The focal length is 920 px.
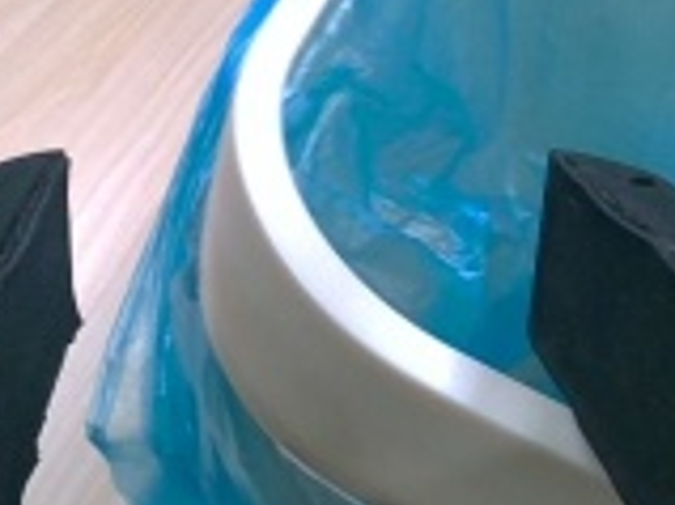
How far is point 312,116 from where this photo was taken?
17.2cm

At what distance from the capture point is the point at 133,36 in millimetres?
578

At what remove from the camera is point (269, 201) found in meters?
0.099

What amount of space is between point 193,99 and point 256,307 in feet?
1.490

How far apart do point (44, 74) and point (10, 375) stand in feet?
1.664

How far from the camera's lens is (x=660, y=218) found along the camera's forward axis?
0.091 m

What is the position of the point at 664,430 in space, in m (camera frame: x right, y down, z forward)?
(0.027, 0.015, 0.083)

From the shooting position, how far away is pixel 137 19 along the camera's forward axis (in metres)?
0.587

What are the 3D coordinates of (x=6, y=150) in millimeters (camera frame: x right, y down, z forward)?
(-191, -58, 510)

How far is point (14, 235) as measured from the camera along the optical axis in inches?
3.33

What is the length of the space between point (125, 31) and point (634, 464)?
21.35 inches

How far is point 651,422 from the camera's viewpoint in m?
0.085

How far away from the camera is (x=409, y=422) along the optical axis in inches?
3.83

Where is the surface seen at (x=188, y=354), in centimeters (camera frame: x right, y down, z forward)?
(-2.7, 1.8, 16.4)

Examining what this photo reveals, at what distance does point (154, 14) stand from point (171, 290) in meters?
0.460

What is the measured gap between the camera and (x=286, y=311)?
0.329ft
